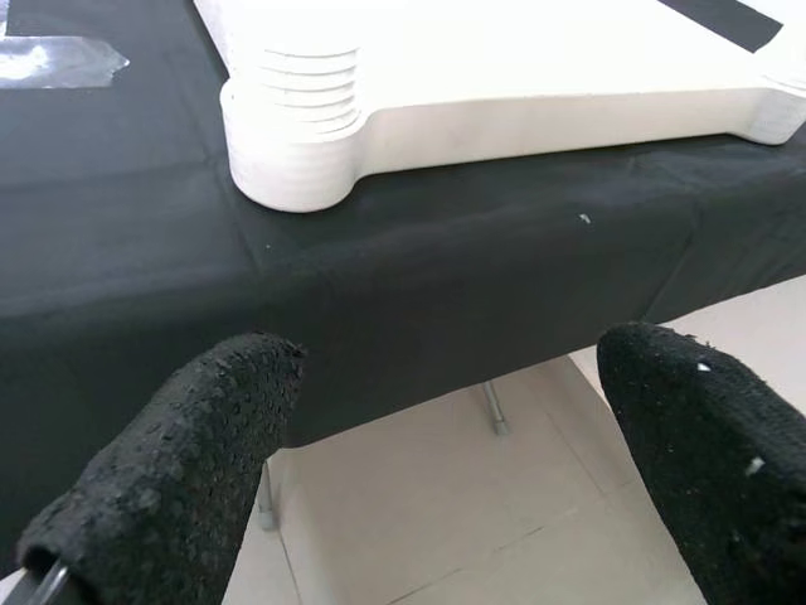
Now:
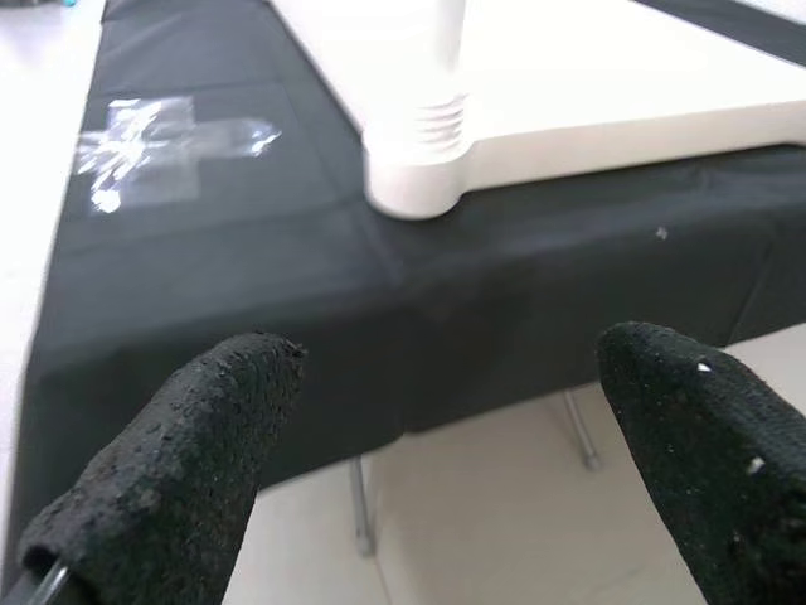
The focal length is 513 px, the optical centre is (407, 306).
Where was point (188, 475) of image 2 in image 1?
on the gripper
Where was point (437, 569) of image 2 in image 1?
[339, 540]
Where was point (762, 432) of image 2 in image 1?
on the gripper
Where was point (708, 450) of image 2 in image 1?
on the gripper
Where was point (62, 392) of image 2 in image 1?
out of view
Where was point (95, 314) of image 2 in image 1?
out of view
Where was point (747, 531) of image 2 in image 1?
on the gripper
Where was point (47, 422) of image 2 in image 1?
out of view
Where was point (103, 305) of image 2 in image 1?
out of view
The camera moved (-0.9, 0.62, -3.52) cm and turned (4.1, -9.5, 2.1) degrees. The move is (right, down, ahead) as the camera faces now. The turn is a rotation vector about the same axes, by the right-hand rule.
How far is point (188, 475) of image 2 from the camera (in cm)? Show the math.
Match in image 1: it moves with the camera, so can't triangulate
Estimated depth ~ 6.2 cm
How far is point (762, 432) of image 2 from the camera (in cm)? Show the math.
Match in image 1: it moves with the camera, so can't triangulate
Estimated depth ~ 6.3 cm
